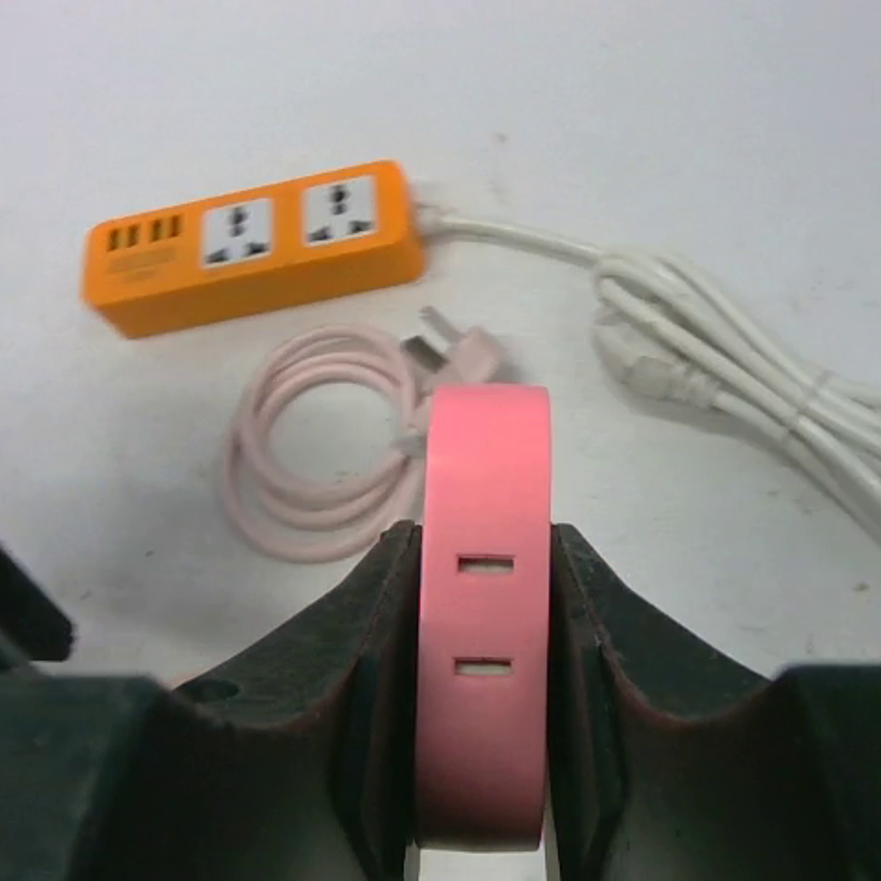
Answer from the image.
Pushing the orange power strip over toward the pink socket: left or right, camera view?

right

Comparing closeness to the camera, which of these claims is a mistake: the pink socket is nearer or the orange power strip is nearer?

the orange power strip is nearer

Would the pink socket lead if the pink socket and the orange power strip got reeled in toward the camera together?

yes

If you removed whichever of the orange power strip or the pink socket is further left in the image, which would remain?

the pink socket

